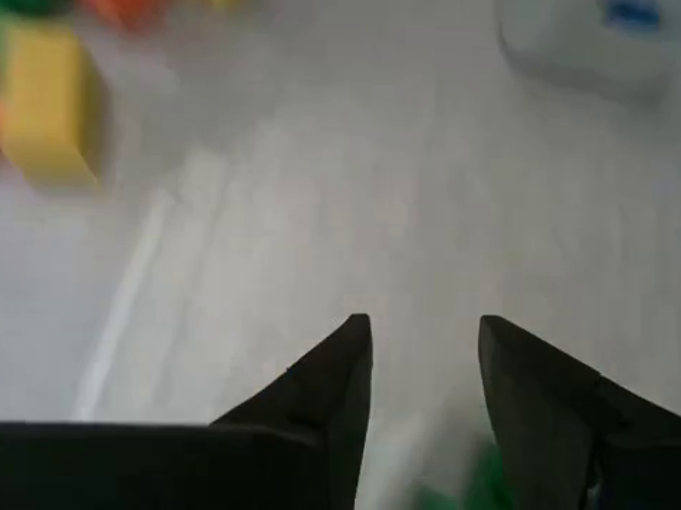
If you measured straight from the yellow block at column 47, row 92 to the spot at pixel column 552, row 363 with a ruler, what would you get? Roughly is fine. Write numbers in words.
Twenty-three centimetres
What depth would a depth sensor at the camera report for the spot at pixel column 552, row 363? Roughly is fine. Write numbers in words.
Eight centimetres
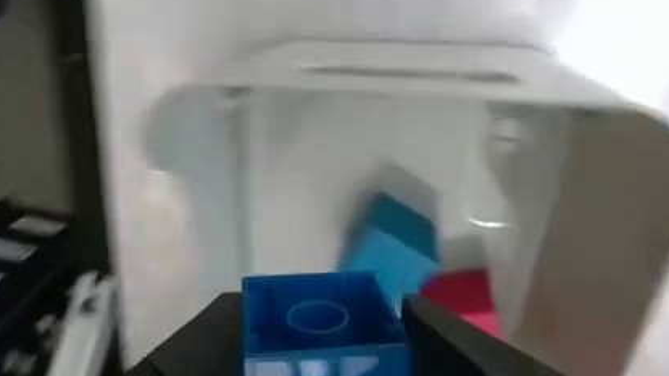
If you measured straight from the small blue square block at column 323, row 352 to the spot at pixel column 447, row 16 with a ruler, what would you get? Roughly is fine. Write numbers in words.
Fourteen centimetres
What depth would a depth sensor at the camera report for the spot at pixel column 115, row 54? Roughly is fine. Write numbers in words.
Twenty-two centimetres
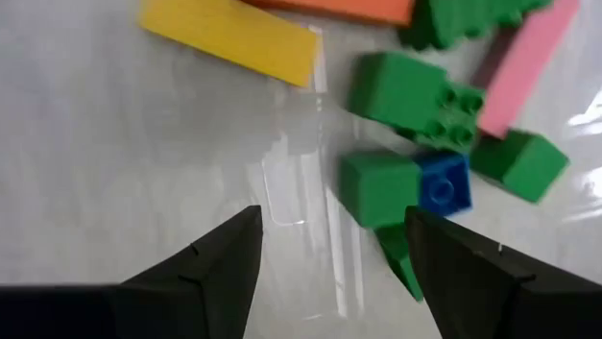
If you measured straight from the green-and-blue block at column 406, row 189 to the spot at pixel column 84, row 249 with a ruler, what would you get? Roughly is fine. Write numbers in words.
Sixteen centimetres
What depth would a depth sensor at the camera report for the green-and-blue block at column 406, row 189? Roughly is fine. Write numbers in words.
Fifteen centimetres
